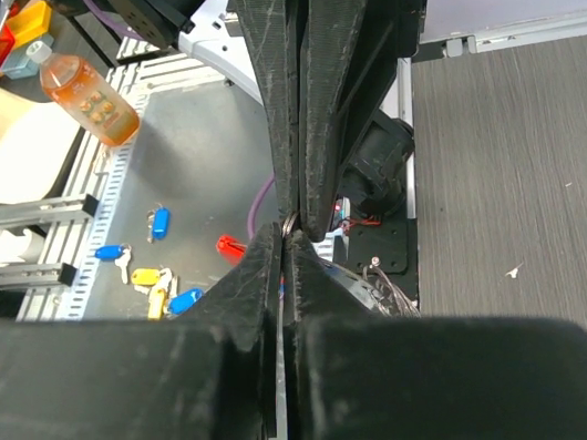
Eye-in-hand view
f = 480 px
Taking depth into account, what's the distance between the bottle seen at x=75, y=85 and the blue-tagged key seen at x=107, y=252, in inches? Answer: Roughly 9.9in in a straight line.
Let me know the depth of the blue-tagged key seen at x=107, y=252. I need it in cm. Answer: About 70.7cm from the camera.
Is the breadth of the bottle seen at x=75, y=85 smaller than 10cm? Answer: Yes
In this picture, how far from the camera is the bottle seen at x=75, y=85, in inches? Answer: 28.0in, roughly.
